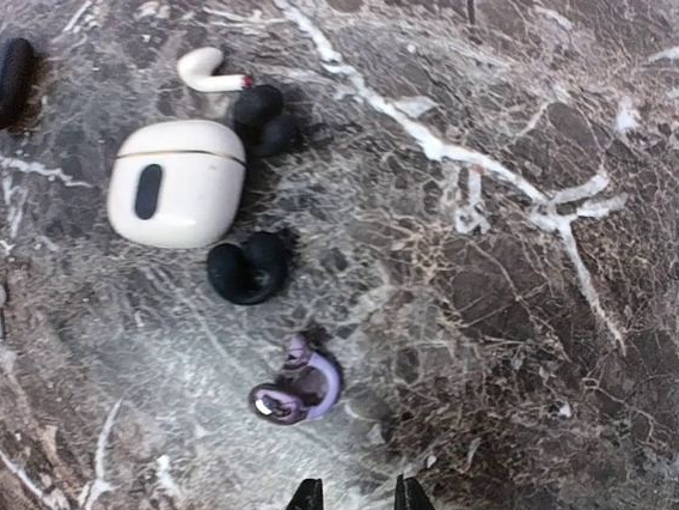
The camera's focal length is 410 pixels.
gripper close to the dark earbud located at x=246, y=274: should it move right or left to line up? left
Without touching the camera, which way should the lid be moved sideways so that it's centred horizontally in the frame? right
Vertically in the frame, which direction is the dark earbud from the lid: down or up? down
